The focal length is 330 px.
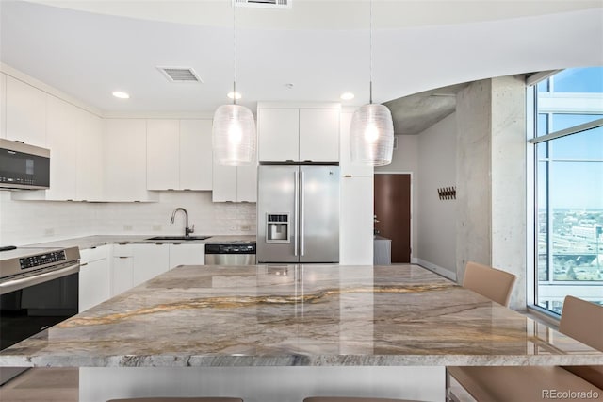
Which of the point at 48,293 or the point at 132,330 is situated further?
the point at 48,293

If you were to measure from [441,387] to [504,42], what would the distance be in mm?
2326

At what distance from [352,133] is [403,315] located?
3.11ft

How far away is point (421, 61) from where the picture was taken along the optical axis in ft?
8.63

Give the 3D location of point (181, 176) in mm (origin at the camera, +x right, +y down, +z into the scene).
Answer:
(-1512, -302, 4105)

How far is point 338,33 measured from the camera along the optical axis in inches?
88.0

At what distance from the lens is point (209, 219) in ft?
14.4

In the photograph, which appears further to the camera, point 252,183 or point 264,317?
point 252,183

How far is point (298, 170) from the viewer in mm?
3623

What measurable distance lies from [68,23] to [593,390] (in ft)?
10.7

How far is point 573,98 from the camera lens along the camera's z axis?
3.41m

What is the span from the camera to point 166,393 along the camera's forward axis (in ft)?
4.14

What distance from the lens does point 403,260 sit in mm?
7480

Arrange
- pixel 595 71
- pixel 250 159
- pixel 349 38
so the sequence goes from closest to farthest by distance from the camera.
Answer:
pixel 250 159 < pixel 349 38 < pixel 595 71

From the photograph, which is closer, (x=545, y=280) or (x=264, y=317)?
(x=264, y=317)

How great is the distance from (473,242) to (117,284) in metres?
4.47

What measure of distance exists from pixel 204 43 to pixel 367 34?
116cm

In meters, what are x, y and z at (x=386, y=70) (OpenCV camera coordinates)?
(0.73, -1.12, 2.79)

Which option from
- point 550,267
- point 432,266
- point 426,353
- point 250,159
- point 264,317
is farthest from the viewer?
point 432,266

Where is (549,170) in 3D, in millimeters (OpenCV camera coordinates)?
(2887, -356, 3793)

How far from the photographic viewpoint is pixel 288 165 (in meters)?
3.65

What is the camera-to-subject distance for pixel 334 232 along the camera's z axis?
3.65 meters

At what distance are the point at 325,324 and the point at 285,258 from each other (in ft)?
8.42
